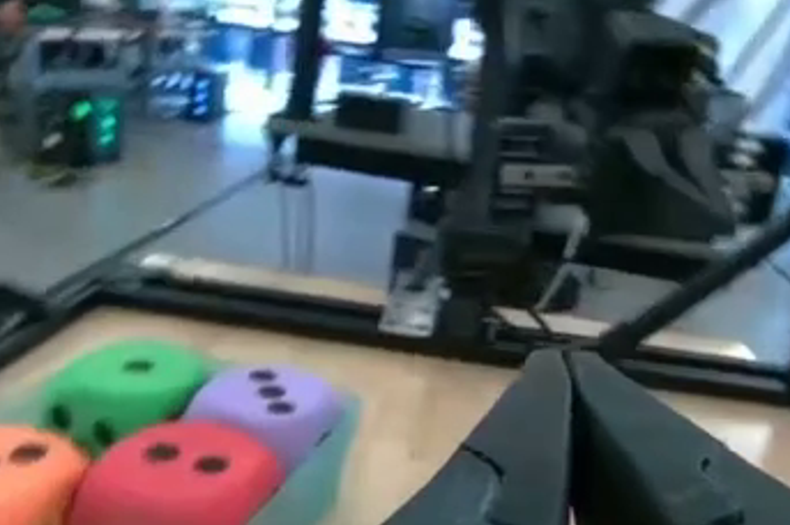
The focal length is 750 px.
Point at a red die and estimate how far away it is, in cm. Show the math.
Location: (178, 484)
Edge pixels: (82, 483), (284, 477)
Span in pixels = √((284 − 82)² + (483 − 477)²) = 202 px
True span ≈ 9.5 cm
Distance from the camera = focal length × true span ÷ span in pixels = 750 × 9.5 ÷ 202 = 35.3 cm
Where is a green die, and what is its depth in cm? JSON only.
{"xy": [123, 390], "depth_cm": 43.1}
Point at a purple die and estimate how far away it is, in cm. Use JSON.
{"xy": [275, 401], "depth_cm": 44.5}
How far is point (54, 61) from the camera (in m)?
4.77
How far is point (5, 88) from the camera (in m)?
4.54
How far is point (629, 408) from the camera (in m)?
0.09
